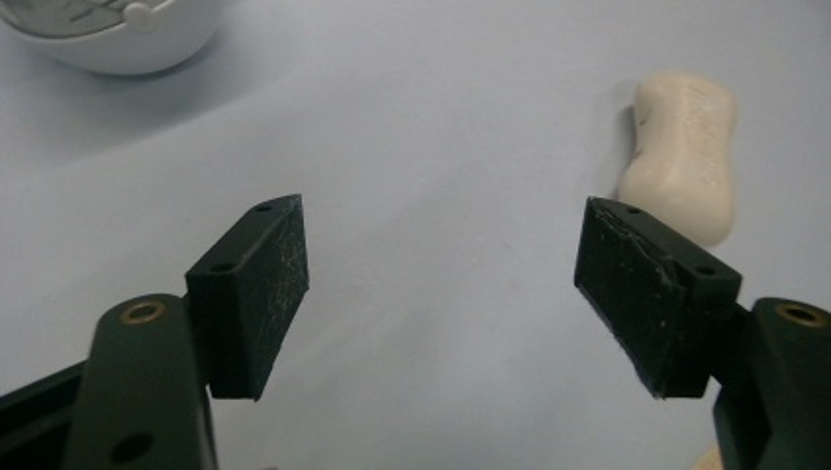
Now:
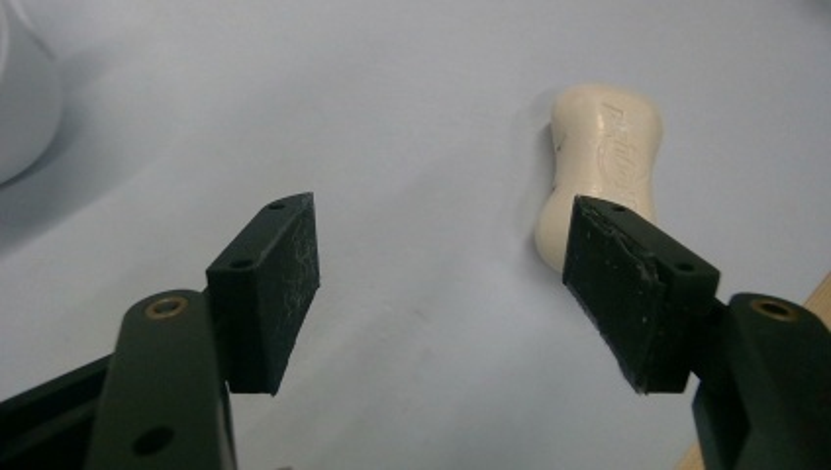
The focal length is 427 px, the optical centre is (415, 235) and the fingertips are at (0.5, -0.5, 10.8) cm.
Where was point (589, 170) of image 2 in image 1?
[675, 137]
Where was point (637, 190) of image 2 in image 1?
[719, 159]
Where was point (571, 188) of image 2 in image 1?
[656, 153]
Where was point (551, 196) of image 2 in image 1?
[636, 159]
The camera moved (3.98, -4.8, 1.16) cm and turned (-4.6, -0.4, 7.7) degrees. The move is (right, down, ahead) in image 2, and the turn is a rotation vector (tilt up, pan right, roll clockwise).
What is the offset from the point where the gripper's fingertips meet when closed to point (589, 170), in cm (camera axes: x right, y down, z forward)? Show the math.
Same point in image 1: (675, 137)
Lens distortion: small
Without the rotation = (675, 137) rotated by (4.6, 0.4, -7.7) degrees = (667, 64)
Parallax in y = 64 - 170 = -106 px
Pixels from centre = 64 - 235 = -171 px
Depth = (focal length * move down - pixels from centre * move ahead) / parallax = (427 * (-4.8) - (-171) * 1.16) / (-106) = (-2049.6 - (-198.36)) / (-106) = -1851.24 / (-106) = 17.5 cm
Right of the camera = (x - centre x) * depth / focal length = (589 - 415) * 17.5 / 427 = 7.1 cm
Down from the camera = (y - centre y) * depth / focal length = (170 - 235) * 17.5 / 427 = -2.7 cm
From the fingertips = (right, down, depth) - fingertips = (7.1, -2.7, 17.5) - (0.5, -0.5, 10.8) = (6.6, -2.2, 6.7) cm
If I closed now, would that point be between the fingertips? no
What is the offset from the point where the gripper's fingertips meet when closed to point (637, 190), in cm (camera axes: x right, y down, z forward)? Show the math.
Same point in image 1: (719, 159)
Lens distortion: small
Without the rotation = (719, 159) rotated by (4.6, 0.4, -7.7) degrees = (715, 81)
Parallax in y = 81 - 190 = -109 px
Pixels from centre = 81 - 235 = -154 px
Depth = (focal length * move down - pixels from centre * move ahead) / parallax = (427 * (-4.8) - (-154) * 1.16) / (-109) = (-2049.6 - (-178.64)) / (-109) = -1870.96 / (-109) = 17.2 cm
Right of the camera = (x - centre x) * depth / focal length = (637 - 415) * 17.2 / 427 = 8.9 cm
Down from the camera = (y - centre y) * depth / focal length = (190 - 235) * 17.2 / 427 = -1.8 cm
From the fingertips = (right, down, depth) - fingertips = (8.9, -1.8, 17.2) - (0.5, -0.5, 10.8) = (8.4, -1.3, 6.4) cm
If I closed now, would that point be between the fingertips? no
